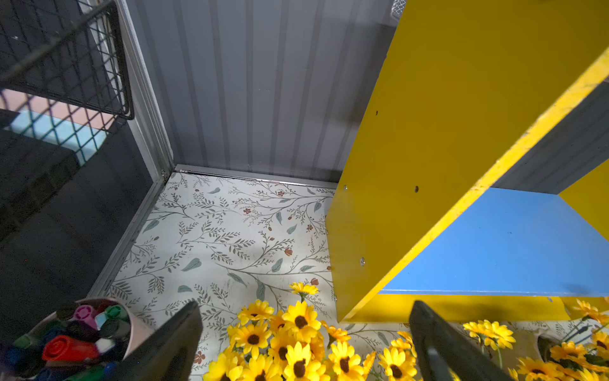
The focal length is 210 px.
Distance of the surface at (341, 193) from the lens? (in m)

Approximately 0.396 meters

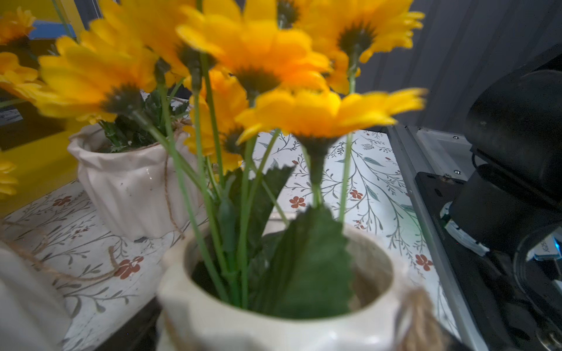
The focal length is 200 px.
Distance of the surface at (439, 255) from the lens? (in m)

Approximately 0.191 meters

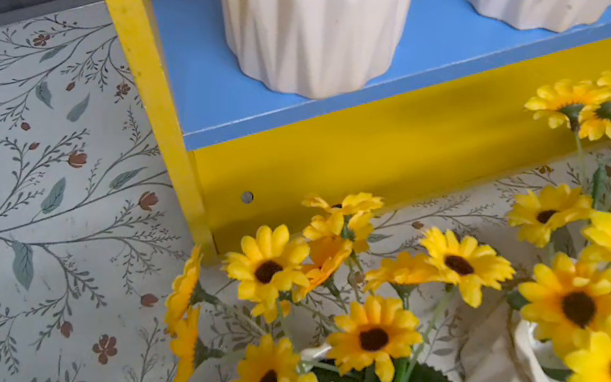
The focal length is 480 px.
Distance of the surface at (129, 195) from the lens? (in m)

Approximately 0.362 meters

